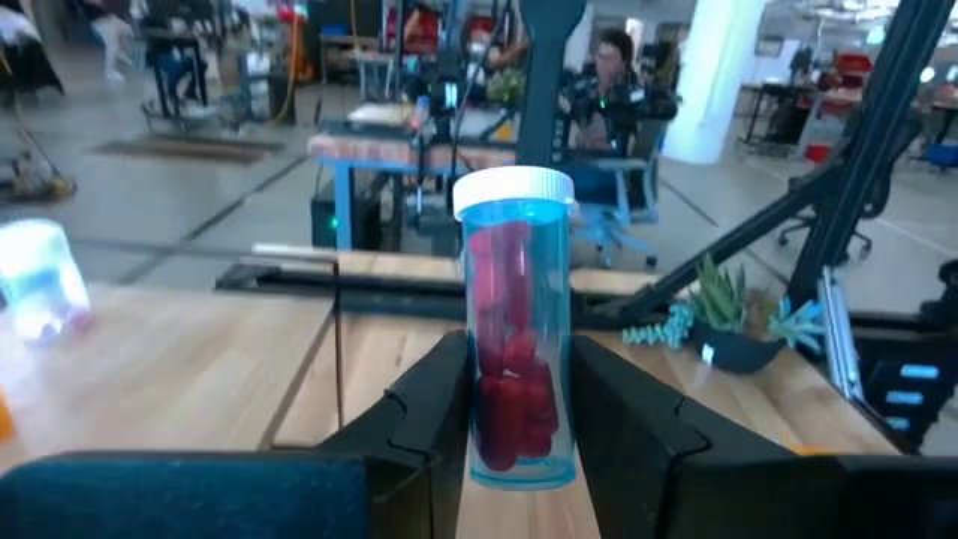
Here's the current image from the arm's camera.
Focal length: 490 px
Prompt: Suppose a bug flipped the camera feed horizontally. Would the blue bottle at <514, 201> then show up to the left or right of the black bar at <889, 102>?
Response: Right.

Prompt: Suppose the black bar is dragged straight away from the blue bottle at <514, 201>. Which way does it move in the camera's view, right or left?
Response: Right.

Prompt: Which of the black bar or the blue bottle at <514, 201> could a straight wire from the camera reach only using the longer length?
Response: The black bar.

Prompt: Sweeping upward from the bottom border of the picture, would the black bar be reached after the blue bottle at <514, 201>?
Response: Yes.

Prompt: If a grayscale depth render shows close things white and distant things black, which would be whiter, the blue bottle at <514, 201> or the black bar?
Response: The blue bottle.

